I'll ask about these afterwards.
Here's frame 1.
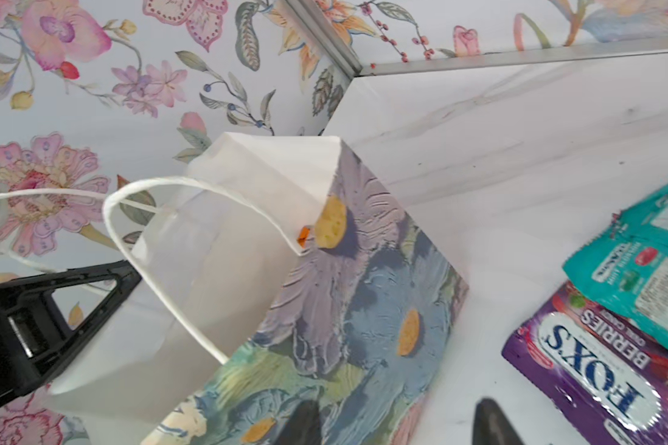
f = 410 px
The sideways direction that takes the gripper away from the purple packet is left.
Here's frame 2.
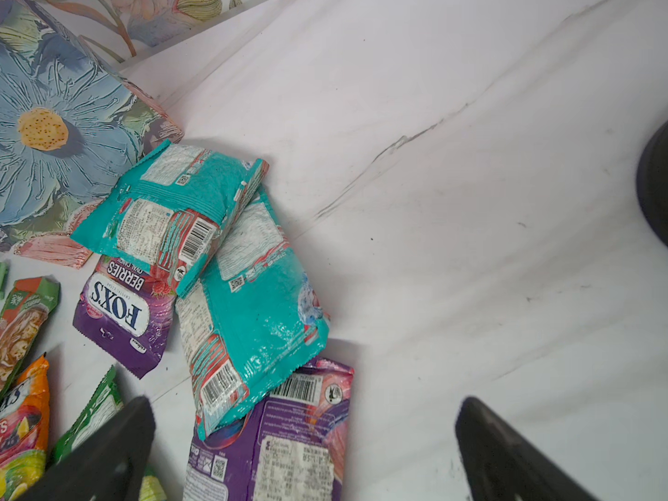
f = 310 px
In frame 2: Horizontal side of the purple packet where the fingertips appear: right
